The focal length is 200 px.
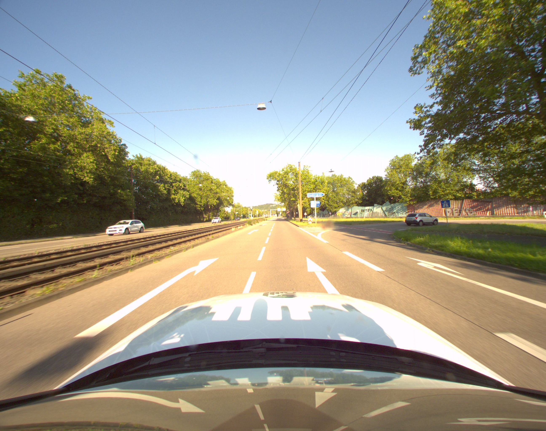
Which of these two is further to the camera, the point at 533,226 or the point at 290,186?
the point at 290,186

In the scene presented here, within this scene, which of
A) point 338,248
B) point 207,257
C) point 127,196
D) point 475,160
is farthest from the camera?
point 475,160

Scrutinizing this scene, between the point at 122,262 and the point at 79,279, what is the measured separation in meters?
2.36

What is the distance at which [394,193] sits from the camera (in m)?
59.2

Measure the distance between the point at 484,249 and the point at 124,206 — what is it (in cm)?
4274

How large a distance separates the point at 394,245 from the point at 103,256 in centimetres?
1339

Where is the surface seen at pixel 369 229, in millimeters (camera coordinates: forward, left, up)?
(22871, -10391, -1669)

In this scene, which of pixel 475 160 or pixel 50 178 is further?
pixel 475 160

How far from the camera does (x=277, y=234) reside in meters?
17.3

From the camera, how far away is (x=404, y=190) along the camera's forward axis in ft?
189

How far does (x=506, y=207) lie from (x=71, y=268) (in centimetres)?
6219

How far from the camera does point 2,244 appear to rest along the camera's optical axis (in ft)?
55.0

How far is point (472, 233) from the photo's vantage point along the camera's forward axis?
14.8m

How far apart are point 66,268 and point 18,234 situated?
23347 mm

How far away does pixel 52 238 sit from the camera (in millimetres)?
21654

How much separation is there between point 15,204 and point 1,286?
24.6m

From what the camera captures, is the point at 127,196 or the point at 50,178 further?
the point at 127,196

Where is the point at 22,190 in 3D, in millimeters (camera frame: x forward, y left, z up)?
(20375, 25360, 2332)

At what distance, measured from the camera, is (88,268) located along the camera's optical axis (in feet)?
22.1

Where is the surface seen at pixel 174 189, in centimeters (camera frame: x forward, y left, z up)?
(5163, 2578, 619)

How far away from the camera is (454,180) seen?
4747 centimetres

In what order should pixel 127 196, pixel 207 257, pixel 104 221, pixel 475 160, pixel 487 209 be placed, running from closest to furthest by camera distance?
pixel 207 257 → pixel 104 221 → pixel 127 196 → pixel 487 209 → pixel 475 160

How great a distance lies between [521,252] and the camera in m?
6.02
